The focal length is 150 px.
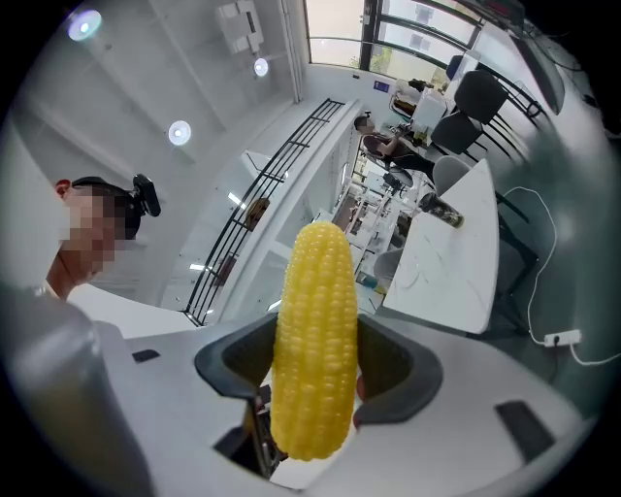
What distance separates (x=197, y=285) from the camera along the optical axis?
296.0 centimetres

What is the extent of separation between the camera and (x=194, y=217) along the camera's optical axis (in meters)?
3.779

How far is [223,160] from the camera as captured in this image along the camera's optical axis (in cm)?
362.6

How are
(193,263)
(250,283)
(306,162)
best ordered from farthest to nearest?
(193,263), (306,162), (250,283)

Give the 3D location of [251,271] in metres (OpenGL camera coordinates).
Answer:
(-1.220, -0.481, -2.723)

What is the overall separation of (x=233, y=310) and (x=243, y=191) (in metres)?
4.413

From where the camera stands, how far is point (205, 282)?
295.7cm

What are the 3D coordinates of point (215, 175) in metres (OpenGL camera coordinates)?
(-2.914, 2.117, -3.635)

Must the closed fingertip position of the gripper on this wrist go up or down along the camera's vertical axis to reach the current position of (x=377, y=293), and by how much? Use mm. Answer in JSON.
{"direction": "down", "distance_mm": 788}

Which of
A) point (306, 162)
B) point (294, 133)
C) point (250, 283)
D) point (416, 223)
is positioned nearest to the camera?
point (416, 223)

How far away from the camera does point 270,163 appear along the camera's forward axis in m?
3.372

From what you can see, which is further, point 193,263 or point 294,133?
point 193,263

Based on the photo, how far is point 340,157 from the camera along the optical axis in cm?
458.0

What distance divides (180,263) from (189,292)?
5.227ft

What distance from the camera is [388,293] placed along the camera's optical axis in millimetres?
872

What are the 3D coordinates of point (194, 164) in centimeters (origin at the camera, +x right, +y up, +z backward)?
(-348.9, 239.5, -325.6)

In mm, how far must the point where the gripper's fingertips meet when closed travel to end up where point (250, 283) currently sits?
2930

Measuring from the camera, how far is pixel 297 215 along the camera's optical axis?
13.236 feet

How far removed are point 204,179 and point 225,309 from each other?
371.2 centimetres

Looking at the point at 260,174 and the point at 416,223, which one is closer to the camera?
the point at 416,223

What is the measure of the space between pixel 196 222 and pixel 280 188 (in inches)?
127.55

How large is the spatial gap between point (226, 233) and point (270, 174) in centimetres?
179.5

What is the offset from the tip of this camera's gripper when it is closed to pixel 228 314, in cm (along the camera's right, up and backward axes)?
(-174.4, -132.2, -249.8)

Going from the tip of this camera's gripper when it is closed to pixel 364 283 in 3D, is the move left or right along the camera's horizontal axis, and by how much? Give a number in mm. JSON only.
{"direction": "right", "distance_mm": 853}

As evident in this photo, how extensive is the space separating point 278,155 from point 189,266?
495.0 centimetres

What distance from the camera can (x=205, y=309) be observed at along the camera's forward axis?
113.46 inches

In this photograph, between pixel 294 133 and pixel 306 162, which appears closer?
pixel 306 162
